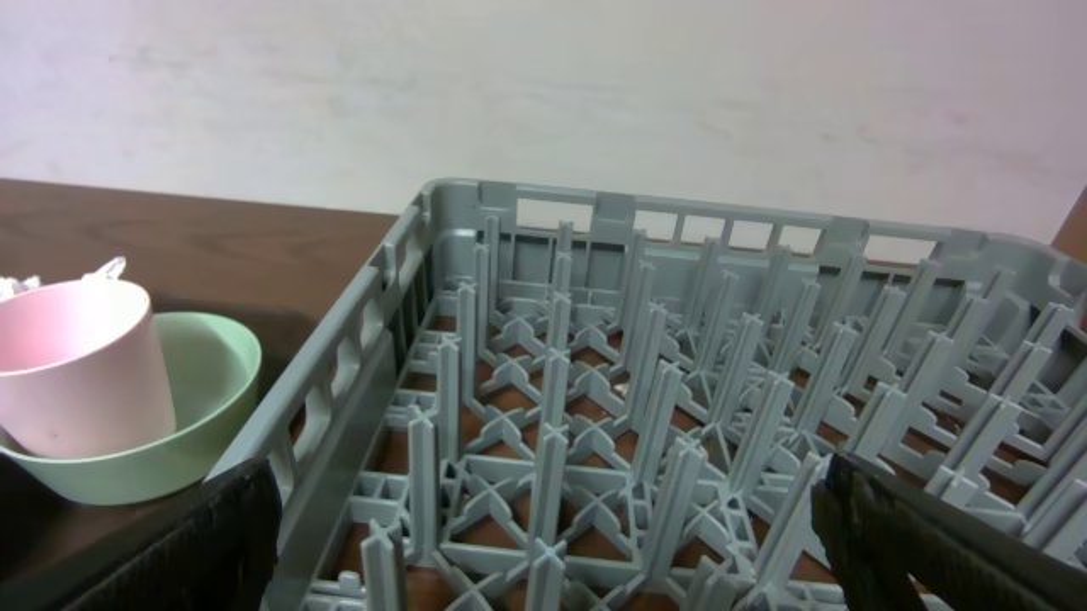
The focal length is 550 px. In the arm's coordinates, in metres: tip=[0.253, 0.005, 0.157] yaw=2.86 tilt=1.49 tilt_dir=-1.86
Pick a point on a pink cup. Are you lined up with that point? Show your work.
Pink cup: at (77, 367)
Going straight down, the gripper lands: below the picture
Offset right in the picture ≈ -0.193 m
Offset up in the picture ≈ 0.122 m
Picture right, in the arm's axes = (cos(yaw), sin(yaw)) = (cos(2.86), sin(2.86)) = (-0.961, 0.278)
Picture up, in the arm's axes = (-sin(yaw), cos(yaw)) = (-0.278, -0.961)
Move = offset right · picture right + offset up · picture up = -0.193 · (-0.961, 0.278) + 0.122 · (-0.278, -0.961) = (0.152, -0.171) m
Target = tip + move = (0.253, 0.005) + (0.152, -0.171) = (0.405, -0.166) m
Distance to move = √(0.152² + (-0.171)²) = 0.229 m
Lined up (within 0.02 m)? 0.229 ≥ 0.02, so no
